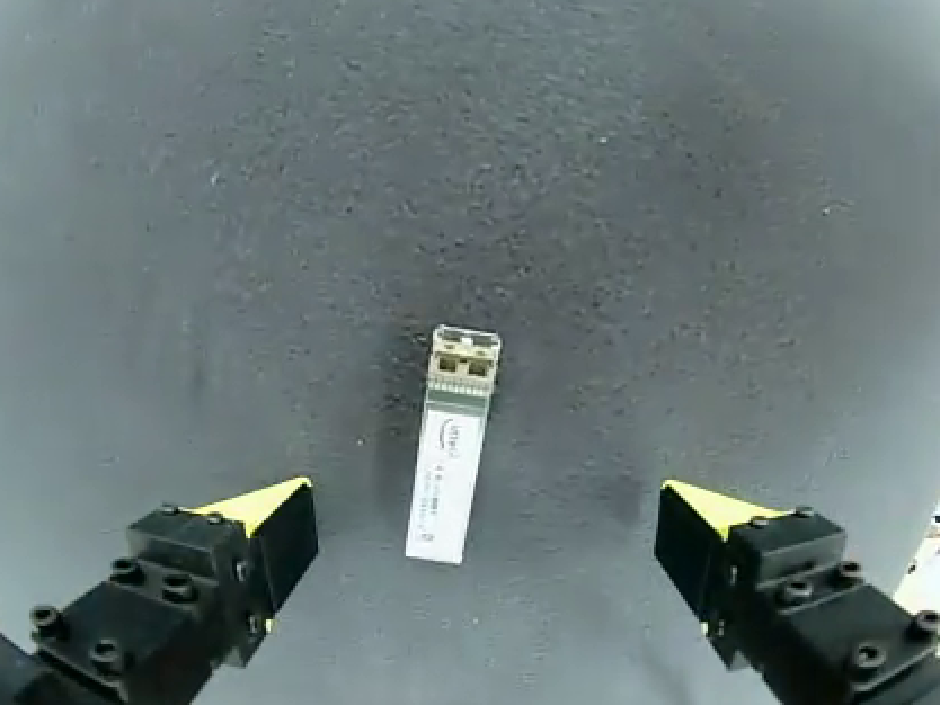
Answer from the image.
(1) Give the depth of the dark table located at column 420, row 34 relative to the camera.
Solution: 10.0 centimetres
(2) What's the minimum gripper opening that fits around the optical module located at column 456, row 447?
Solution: 1.3 centimetres
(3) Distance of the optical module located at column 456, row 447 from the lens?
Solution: 9.9 centimetres
